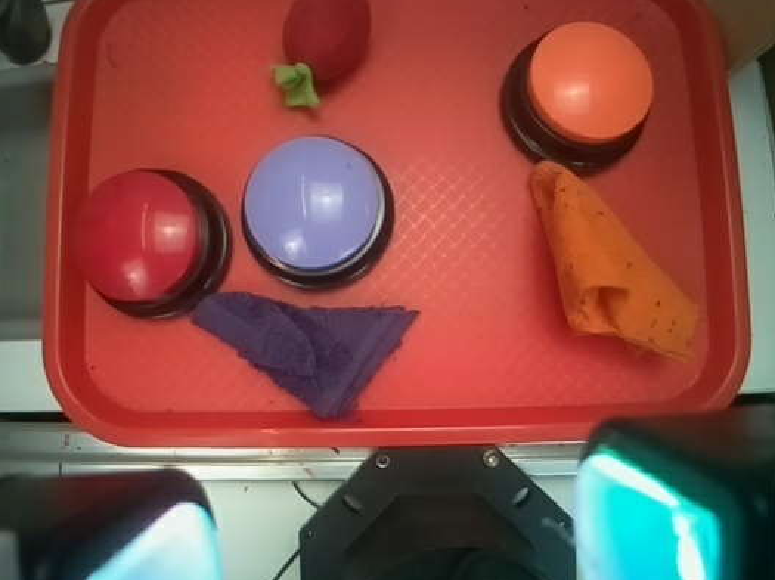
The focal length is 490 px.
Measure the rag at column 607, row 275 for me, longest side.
~112 mm
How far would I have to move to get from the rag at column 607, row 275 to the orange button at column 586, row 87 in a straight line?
~114 mm
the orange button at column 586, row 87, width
~72 mm
